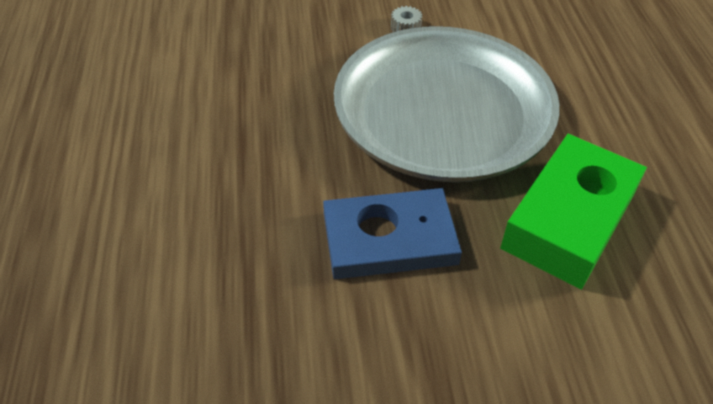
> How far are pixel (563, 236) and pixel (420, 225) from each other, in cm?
7.8
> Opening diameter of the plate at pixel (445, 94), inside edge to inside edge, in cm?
13.8
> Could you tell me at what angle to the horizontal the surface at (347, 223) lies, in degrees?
0
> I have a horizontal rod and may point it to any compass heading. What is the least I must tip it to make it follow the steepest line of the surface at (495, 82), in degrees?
0
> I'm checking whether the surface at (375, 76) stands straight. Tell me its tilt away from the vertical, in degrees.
68
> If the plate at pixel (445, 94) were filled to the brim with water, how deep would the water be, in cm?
1.4
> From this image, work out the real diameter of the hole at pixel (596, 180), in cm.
2.3
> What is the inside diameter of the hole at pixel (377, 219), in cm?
2.4
